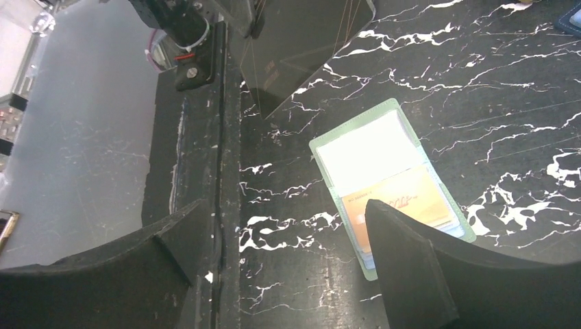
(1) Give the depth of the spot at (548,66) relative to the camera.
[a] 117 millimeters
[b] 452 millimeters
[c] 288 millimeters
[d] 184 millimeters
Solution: [c] 288 millimeters
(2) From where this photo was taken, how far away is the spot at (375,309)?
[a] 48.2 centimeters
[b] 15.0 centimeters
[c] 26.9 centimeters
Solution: [c] 26.9 centimeters
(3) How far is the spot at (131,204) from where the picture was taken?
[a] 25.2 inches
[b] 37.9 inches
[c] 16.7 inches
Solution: [c] 16.7 inches
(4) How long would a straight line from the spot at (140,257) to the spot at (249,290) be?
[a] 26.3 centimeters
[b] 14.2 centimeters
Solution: [a] 26.3 centimeters
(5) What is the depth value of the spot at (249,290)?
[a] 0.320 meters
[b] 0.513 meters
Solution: [a] 0.320 meters
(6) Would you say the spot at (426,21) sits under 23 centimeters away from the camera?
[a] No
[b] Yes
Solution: [a] No
